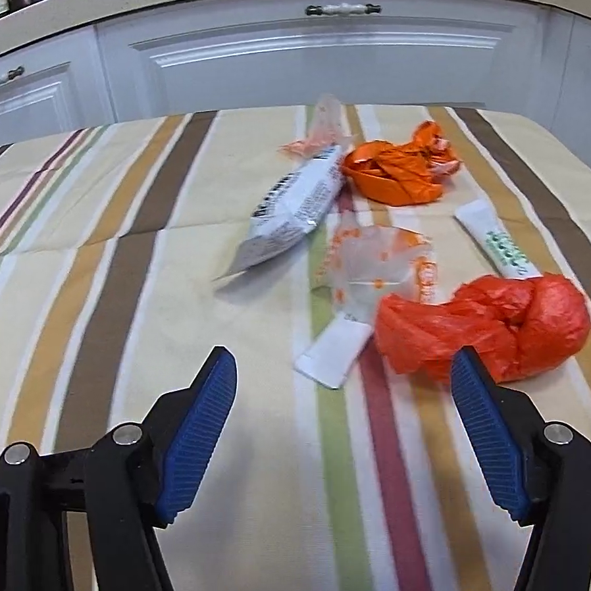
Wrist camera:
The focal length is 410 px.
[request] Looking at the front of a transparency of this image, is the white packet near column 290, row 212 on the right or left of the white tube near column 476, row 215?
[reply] left
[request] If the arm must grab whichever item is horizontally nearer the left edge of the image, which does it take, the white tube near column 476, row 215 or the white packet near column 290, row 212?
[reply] the white packet
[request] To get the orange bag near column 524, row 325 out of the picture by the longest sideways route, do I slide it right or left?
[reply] left
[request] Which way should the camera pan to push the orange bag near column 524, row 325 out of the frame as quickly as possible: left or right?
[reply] left
